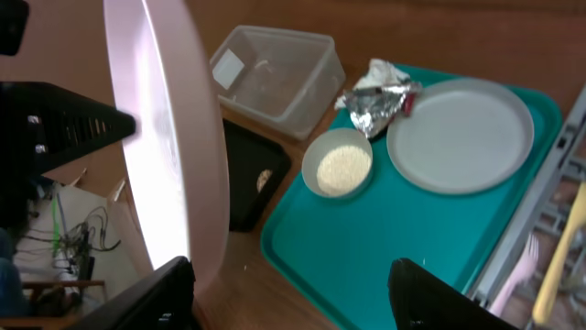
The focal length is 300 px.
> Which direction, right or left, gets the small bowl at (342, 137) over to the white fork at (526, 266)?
Right
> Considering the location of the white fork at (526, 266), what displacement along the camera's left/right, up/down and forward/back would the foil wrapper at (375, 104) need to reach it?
110 mm right, then 207 mm down, then 177 mm back
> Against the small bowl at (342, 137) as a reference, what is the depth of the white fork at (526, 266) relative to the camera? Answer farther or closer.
Closer
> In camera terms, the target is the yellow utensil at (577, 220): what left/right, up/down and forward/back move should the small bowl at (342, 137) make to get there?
209 mm right, then 104 mm down, then 199 mm back
